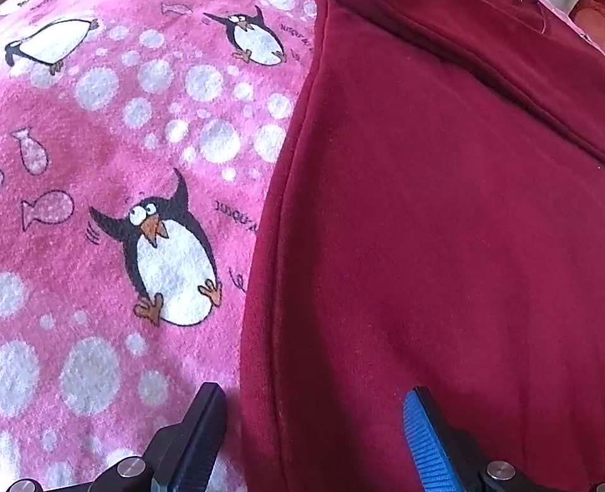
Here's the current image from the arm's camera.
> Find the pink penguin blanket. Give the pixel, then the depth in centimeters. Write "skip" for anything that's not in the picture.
(x=78, y=192), 12.4 cm
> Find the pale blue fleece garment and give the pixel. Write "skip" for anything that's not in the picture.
skip
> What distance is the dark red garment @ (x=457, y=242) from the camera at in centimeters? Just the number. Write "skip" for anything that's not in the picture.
17.4
